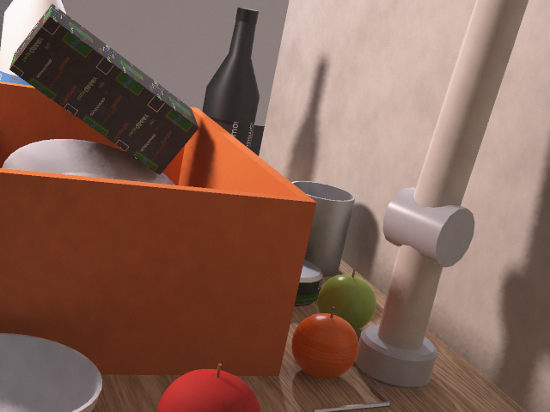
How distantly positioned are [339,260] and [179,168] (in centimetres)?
24.0

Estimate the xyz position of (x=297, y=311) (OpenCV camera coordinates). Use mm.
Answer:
(26, 118, 960)

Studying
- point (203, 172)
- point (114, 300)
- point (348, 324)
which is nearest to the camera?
point (114, 300)

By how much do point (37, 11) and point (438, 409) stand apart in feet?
2.429

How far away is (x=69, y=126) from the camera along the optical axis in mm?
1045

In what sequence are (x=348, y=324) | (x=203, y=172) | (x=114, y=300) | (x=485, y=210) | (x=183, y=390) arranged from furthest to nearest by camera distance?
(x=203, y=172), (x=485, y=210), (x=348, y=324), (x=114, y=300), (x=183, y=390)

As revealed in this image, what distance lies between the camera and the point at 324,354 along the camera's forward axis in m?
0.778

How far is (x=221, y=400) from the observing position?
59.4cm

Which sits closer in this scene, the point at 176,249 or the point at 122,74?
the point at 176,249

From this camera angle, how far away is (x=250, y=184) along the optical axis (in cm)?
87.2

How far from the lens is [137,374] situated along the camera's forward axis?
74.3 cm

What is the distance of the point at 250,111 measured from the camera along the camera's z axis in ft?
3.892

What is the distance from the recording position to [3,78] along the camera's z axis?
117.1cm

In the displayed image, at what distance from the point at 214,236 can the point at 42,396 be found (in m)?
0.189

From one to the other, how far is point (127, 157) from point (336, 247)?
0.285m

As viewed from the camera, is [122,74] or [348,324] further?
[122,74]

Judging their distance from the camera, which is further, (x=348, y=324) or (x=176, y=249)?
(x=348, y=324)

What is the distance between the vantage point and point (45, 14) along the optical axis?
3.092 ft

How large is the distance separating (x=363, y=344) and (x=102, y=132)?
373mm

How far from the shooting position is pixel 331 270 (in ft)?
3.588

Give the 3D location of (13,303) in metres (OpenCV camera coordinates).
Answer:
(-0.209, 0.078, 0.684)

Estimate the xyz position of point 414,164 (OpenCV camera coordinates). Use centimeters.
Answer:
(16.8, -5.0, 103.0)

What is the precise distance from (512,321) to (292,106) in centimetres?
60.7
